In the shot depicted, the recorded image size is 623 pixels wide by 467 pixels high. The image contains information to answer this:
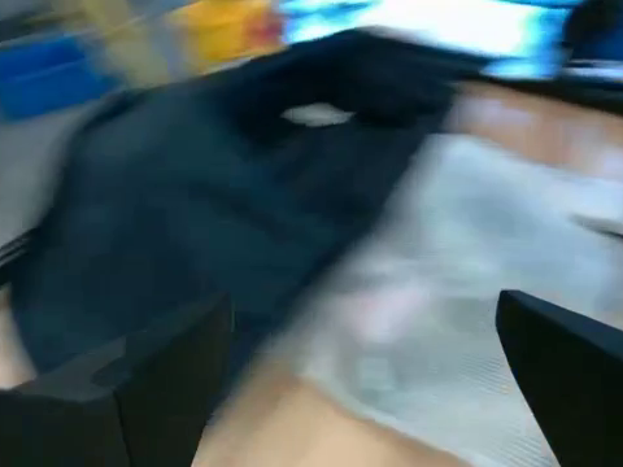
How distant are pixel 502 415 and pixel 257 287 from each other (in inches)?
8.20

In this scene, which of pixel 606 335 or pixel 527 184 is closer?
pixel 606 335

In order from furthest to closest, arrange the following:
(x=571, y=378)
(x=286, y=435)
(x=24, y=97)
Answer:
(x=24, y=97) → (x=286, y=435) → (x=571, y=378)

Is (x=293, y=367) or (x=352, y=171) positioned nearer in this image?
(x=293, y=367)

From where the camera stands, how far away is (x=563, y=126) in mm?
588

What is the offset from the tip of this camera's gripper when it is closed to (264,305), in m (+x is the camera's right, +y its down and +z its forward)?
(-0.046, 0.033, 0.201)

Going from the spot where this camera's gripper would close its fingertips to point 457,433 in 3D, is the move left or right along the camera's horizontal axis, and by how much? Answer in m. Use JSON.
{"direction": "right", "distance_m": 0.096}

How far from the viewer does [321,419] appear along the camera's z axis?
320 millimetres

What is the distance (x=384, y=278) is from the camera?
394mm

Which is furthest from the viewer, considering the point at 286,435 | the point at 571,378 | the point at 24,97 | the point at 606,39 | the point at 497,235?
the point at 24,97

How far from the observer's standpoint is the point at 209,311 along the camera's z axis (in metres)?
0.093

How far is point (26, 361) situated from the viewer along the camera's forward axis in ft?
1.203

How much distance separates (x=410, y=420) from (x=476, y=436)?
1.89 inches

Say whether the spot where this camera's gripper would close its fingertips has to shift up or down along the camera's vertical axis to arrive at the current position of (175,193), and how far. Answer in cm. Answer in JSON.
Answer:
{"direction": "up", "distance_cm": 5.2}

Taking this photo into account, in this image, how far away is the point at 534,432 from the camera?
299 millimetres

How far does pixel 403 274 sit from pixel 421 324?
4.9 cm

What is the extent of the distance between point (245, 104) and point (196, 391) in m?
0.468

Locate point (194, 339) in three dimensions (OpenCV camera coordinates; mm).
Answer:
(-24, 22, 86)

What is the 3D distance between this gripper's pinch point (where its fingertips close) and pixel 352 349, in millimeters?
265

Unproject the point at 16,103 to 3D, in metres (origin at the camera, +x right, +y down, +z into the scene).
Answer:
(-1.568, -0.692, 2.233)

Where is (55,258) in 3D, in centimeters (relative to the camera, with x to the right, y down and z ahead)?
(-23.3, 2.3, 38.1)

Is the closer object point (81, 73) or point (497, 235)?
point (497, 235)

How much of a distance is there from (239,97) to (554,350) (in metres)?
0.476

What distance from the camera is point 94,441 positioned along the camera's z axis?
0.182ft

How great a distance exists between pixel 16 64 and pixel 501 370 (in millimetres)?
2628

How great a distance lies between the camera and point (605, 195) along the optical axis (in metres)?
0.478

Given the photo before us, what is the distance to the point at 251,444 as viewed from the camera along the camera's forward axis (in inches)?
12.27
